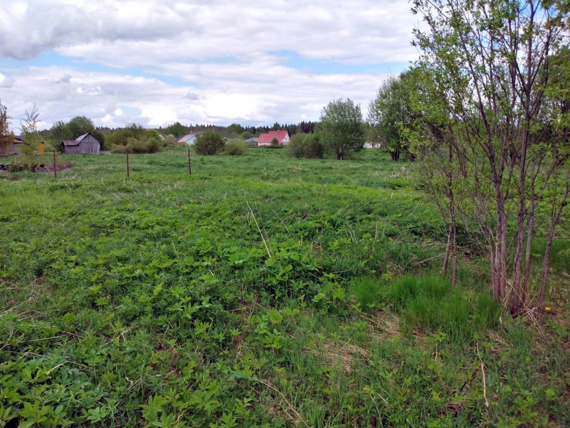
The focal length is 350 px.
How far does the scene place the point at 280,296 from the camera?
14.6ft

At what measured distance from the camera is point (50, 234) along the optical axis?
20.5ft

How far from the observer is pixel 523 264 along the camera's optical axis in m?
5.18

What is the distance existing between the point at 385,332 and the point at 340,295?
2.44 ft

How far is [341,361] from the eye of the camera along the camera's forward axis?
124 inches

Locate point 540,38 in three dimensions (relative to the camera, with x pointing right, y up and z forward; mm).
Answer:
(2417, 1654, 3354)

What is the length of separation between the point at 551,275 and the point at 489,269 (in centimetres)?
76

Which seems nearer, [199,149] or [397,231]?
[397,231]

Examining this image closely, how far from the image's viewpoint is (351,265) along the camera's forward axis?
5.14 metres

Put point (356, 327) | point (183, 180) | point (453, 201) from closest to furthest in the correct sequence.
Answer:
point (356, 327) → point (453, 201) → point (183, 180)

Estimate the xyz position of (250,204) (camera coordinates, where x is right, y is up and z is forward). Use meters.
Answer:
(-0.78, 0.22, 8.07)

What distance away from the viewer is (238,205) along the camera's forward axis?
800 cm

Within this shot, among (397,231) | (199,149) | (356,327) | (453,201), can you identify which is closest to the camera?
(356,327)

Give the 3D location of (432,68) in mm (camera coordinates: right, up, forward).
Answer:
(1652, 1626, 3963)

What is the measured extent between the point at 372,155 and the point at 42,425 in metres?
38.7

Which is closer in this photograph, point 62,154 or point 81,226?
point 81,226

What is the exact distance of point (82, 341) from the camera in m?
3.28

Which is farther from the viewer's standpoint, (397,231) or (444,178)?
(397,231)

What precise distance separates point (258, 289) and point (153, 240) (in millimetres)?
2439

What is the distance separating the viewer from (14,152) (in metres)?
34.2

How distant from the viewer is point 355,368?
305cm

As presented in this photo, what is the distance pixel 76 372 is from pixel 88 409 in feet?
1.36

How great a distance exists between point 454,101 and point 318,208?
13.5ft
